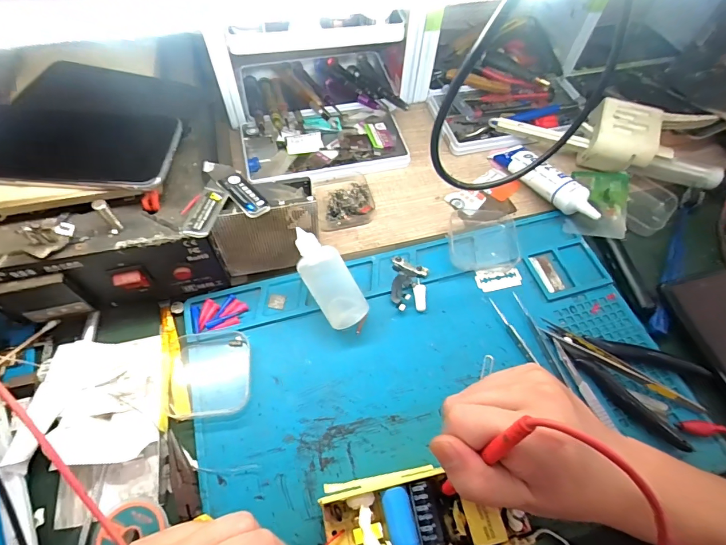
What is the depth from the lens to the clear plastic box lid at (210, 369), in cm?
30.3
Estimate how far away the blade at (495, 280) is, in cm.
35.7
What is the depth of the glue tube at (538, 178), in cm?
40.8
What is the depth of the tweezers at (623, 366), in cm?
30.8
